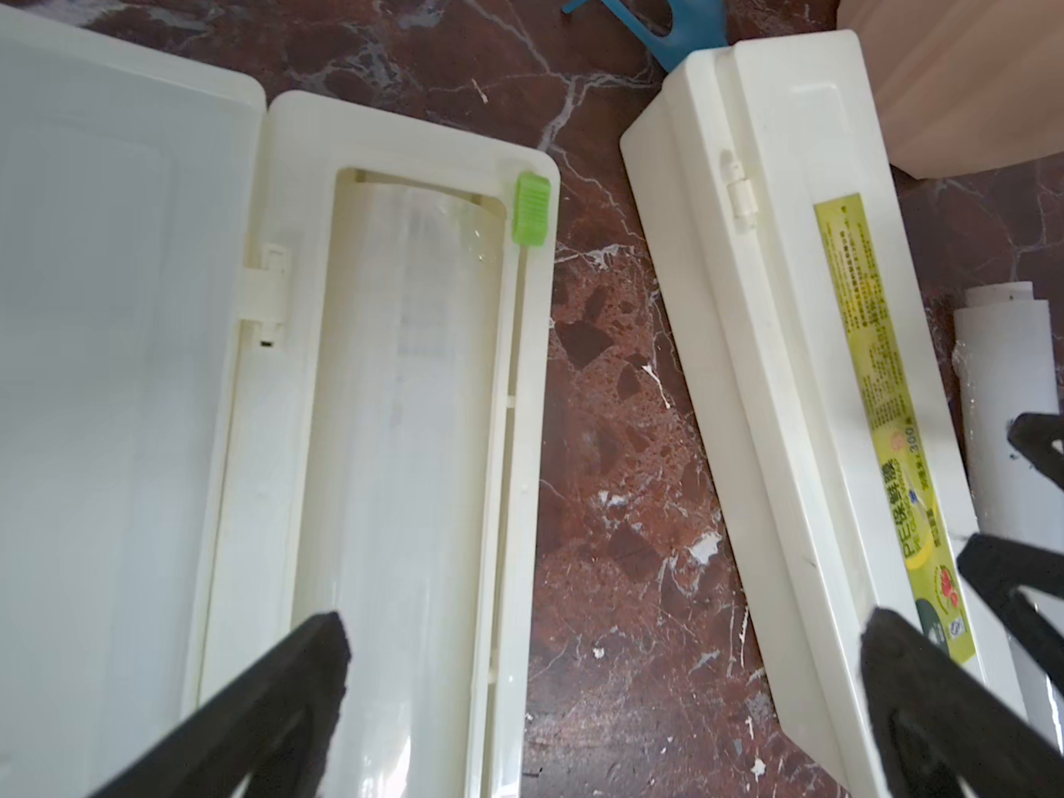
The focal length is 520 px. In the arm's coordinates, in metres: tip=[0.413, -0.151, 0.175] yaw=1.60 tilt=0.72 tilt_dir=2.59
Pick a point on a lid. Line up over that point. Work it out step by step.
Lid: pixel (60, 151)
Going straight down, the gripper lands at: (491, 538)
Error right in the image ≈ -0.111 m
Error up in the image ≈ 0.100 m
Image right, in the arm's axes = (cos(yaw), sin(yaw)) = (cos(1.60), sin(1.60)) = (-0.029, 1.000)
Image up, in the arm's axes = (-sin(yaw), cos(yaw)) = (-1.000, -0.029)
Move = error right * image right + error up * image up = -0.111 * (-0.029, 1.000) + 0.100 * (-1.000, -0.029) = (-0.097, -0.114) m
Goal = tip + move = (0.413, -0.151) + (-0.097, -0.114) = (0.316, -0.265) m
Distance to move = sqrt((-0.097)^2 + (-0.114)^2) = 0.150 m
Lined up before the move (within 0.02 m)? 0.150 >= 0.02, so no
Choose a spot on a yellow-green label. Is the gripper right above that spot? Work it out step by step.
Yellow-green label: pixel (923, 543)
Going straight down, the gripper lands at: (491, 538)
Error right in the image ≈ 0.195 m
Error up in the image ≈ -0.019 m
Image right, in the arm's axes = (cos(yaw), sin(yaw)) = (cos(1.60), sin(1.60)) = (-0.029, 1.000)
Image up, in the arm's axes = (-sin(yaw), cos(yaw)) = (-1.000, -0.029)
Move = error right * image right + error up * image up = 0.195 * (-0.029, 1.000) + (-0.019) * (-1.000, -0.029) = (0.013, 0.196) m
Goal = tip + move = (0.413, -0.151) + (0.013, 0.196) = (0.426, 0.045) m
Distance to move = sqrt(0.013^2 + 0.196^2) = 0.196 m
Lined up (within 0.02 m)? 0.196 >= 0.02, so no
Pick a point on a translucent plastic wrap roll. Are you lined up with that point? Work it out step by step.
Translucent plastic wrap roll: pixel (1005, 343)
Going straight down, the gripper lands at: (491, 538)
Error right in the image ≈ 0.356 m
Error up in the image ≈ 0.079 m
Image right, in the arm's axes = (cos(yaw), sin(yaw)) = (cos(1.60), sin(1.60)) = (-0.029, 1.000)
Image up, in the arm's axes = (-sin(yaw), cos(yaw)) = (-1.000, -0.029)
Move = error right * image right + error up * image up = 0.356 * (-0.029, 1.000) + 0.079 * (-1.000, -0.029) = (-0.089, 0.354) m
Goal = tip + move = (0.413, -0.151) + (-0.089, 0.354) = (0.324, 0.203) m
Distance to move = sqrt((-0.089)^2 + 0.354^2) = 0.365 m
Lined up (within 0.02 m)? 0.365 >= 0.02, so no
